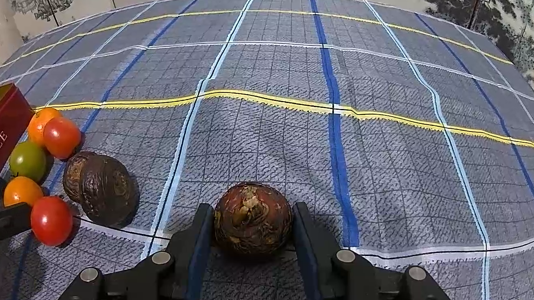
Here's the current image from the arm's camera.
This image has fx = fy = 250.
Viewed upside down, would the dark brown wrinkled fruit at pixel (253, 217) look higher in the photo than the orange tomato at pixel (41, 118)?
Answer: yes
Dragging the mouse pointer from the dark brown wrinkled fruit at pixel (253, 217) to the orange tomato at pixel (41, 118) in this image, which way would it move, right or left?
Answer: left
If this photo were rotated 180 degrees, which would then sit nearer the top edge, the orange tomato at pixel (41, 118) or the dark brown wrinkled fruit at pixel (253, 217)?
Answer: the dark brown wrinkled fruit
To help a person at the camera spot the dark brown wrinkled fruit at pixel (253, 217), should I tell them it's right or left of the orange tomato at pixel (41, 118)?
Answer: right
